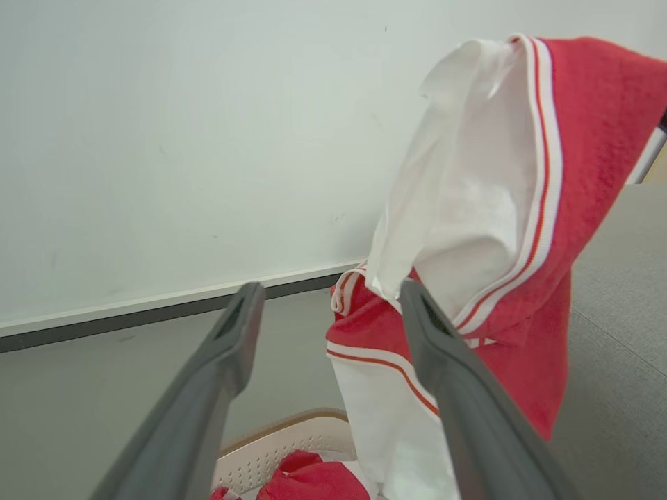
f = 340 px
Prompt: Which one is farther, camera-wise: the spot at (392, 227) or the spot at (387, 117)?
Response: The spot at (387, 117).

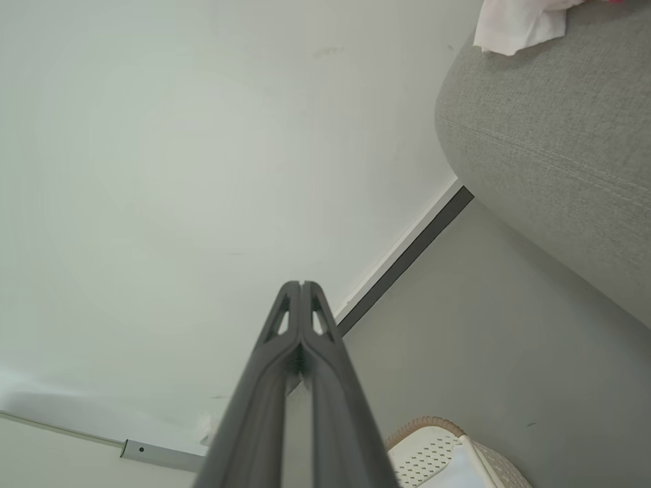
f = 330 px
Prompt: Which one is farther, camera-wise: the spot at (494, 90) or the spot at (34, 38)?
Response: The spot at (34, 38).

